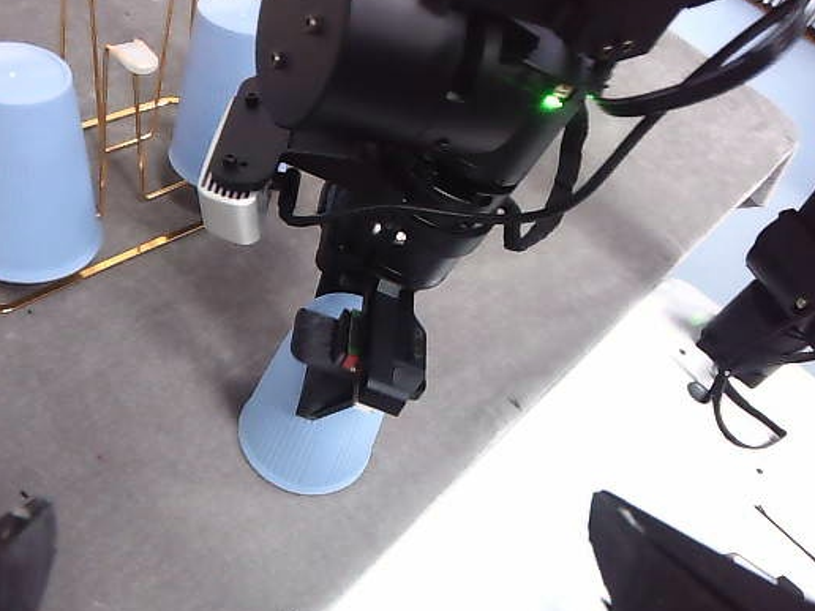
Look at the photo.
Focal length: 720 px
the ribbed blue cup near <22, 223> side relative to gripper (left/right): left
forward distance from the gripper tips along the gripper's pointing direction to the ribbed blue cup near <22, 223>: 27.7 centimetres
